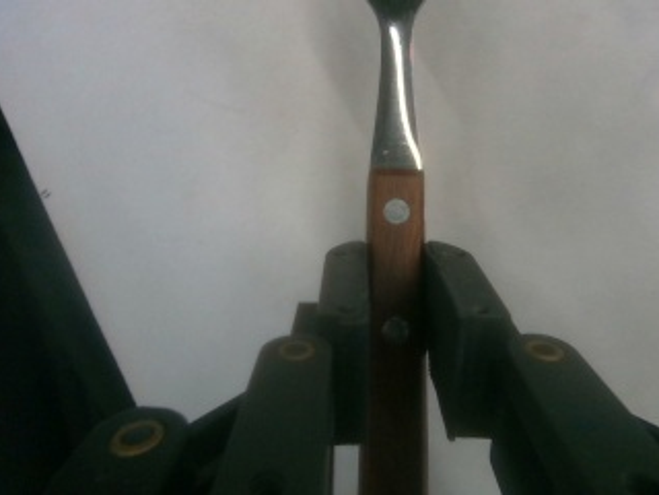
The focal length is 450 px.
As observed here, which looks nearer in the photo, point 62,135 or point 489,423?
point 489,423

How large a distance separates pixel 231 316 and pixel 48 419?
63mm

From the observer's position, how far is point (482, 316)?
2.69 inches

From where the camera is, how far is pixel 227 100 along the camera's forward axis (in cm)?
15.1

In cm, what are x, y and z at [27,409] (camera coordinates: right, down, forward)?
(-9.2, 4.9, 14.1)

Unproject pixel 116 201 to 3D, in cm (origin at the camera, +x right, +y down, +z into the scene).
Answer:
(-6.8, -1.5, 14.8)

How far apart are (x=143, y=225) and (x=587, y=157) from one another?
144mm

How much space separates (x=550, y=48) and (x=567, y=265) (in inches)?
2.87

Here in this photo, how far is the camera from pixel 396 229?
0.289ft

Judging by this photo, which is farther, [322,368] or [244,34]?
[244,34]

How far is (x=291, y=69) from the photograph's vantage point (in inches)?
5.93

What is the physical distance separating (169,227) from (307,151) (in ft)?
0.165

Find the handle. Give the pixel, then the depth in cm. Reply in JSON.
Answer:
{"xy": [394, 300], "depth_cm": 8.7}

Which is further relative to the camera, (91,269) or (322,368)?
(91,269)

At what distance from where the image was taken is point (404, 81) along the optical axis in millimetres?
91

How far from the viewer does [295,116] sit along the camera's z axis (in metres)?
0.148

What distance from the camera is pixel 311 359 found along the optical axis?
6.6cm

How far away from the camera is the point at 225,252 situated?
0.143 meters
